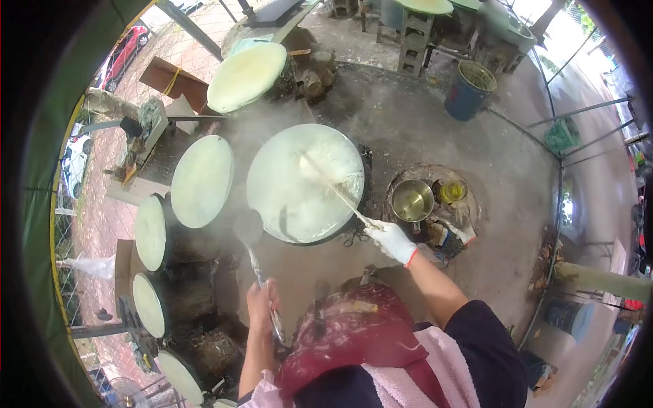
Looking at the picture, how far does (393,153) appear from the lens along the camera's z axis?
1387 millimetres

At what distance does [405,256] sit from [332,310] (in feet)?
0.82

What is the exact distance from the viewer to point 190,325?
2.939 feet

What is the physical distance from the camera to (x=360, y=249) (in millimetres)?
1337

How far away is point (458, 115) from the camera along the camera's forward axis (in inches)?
52.97

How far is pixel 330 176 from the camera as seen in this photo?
24.04 inches

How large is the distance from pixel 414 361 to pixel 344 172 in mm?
522

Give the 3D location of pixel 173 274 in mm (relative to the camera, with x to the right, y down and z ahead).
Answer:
(-938, 322, 864)

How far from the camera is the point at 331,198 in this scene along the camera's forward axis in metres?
0.61

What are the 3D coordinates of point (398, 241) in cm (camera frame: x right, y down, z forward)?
(13.7, 5.7, 48.6)

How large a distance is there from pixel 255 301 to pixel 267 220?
0.30 m

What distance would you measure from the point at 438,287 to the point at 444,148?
1280 millimetres

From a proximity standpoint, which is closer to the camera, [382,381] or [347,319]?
[382,381]

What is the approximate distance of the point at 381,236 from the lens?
0.51m

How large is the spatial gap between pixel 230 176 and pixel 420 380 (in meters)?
0.77

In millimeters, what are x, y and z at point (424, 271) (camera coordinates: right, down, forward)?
(186, 120, 431)

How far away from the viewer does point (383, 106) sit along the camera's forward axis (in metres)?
1.43

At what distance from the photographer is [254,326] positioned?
357mm

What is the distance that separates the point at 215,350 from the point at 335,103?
1911 mm
